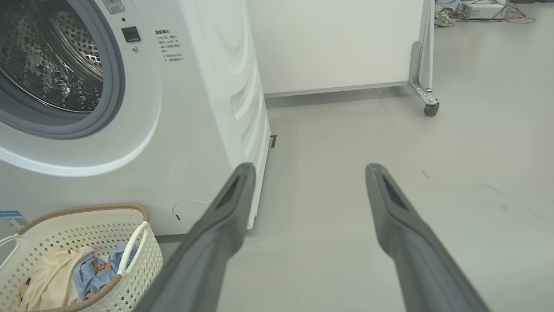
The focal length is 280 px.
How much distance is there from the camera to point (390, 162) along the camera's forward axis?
0.79m

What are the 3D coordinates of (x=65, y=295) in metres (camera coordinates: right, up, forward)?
(-0.389, -0.257, 0.518)

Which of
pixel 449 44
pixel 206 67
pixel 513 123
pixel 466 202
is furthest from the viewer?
pixel 449 44

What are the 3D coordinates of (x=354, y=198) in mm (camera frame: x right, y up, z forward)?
(197, -107, 697)

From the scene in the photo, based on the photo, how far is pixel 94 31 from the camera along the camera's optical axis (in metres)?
0.43

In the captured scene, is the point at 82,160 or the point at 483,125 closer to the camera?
the point at 82,160

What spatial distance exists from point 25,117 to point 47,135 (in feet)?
0.16

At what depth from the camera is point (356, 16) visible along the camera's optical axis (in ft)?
3.10

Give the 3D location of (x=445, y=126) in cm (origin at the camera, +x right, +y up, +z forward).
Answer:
(56.6, 10.2, 89.7)

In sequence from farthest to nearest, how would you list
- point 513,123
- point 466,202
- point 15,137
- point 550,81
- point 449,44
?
point 449,44, point 550,81, point 513,123, point 466,202, point 15,137

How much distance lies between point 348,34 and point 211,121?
721mm

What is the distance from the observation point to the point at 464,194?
643mm

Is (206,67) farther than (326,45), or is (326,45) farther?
(326,45)

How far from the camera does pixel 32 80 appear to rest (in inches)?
23.25

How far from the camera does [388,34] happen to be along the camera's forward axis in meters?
0.97

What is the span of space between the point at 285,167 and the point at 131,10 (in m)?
0.55

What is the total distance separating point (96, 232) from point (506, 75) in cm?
160.6

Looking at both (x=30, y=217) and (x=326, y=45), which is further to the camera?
(x=326, y=45)

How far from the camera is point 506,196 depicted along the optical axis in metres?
0.61

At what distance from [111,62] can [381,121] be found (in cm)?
83.2

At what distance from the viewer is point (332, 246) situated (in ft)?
1.94

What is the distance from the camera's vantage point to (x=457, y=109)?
3.209 feet

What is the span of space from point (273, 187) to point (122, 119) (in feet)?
1.34
